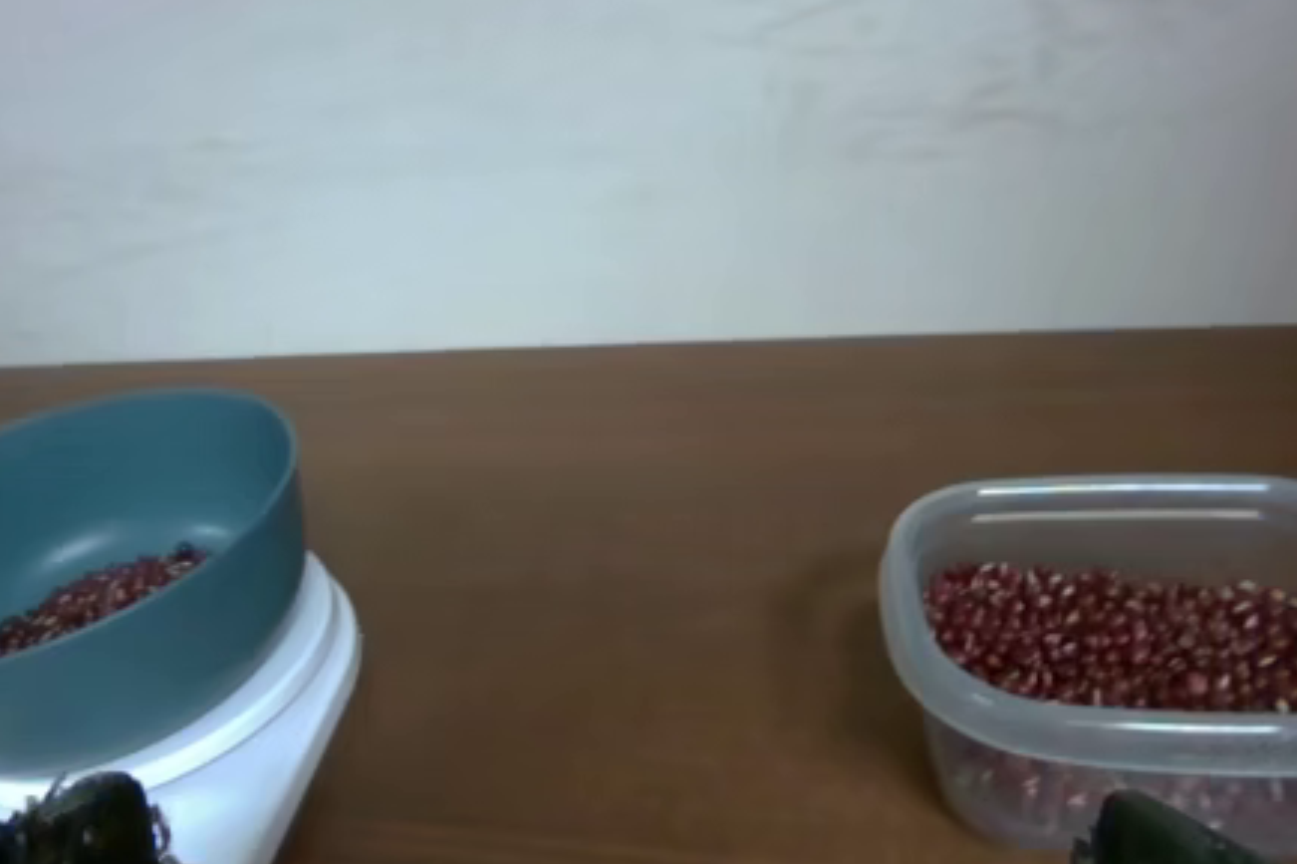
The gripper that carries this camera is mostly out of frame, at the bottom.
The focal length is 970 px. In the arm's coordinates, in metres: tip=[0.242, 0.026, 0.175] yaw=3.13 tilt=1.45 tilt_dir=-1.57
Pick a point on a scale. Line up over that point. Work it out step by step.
Scale: pixel (228, 772)
Spot straight below the gripper: below the picture
Gap right in the picture ≈ -0.152 m
Gap up in the picture ≈ 0.160 m
Picture right, in the arm's axes = (cos(yaw), sin(yaw)) = (cos(3.13), sin(3.13)) = (-1.000, 0.012)
Picture up, in the arm's axes = (-sin(yaw), cos(yaw)) = (-0.012, -1.000)
Move = gap right · picture right + gap up · picture up = -0.152 · (-1.000, 0.012) + 0.160 · (-0.012, -1.000) = (0.150, -0.162) m
Goal = tip + move = (0.242, 0.026) + (0.150, -0.162) = (0.392, -0.136) m
Distance to move = √(0.150² + (-0.162)²) = 0.221 m
Lined up before moving (within 0.02 m)? 0.221 ≥ 0.02, so no
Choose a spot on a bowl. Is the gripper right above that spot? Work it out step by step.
Bowl: pixel (121, 476)
Spot straight below the gripper: below the picture
Gap right in the picture ≈ -0.225 m
Gap up in the picture ≈ 0.277 m
Picture right, in the arm's axes = (cos(yaw), sin(yaw)) = (cos(3.13), sin(3.13)) = (-1.000, 0.012)
Picture up, in the arm's axes = (-sin(yaw), cos(yaw)) = (-0.012, -1.000)
Move = gap right · picture right + gap up · picture up = -0.225 · (-1.000, 0.012) + 0.277 · (-0.012, -1.000) = (0.222, -0.280) m
Goal = tip + move = (0.242, 0.026) + (0.222, -0.280) = (0.464, -0.254) m
Distance to move = √(0.222² + (-0.280)²) = 0.357 m
Lined up (within 0.02 m)? 0.357 ≥ 0.02, so no
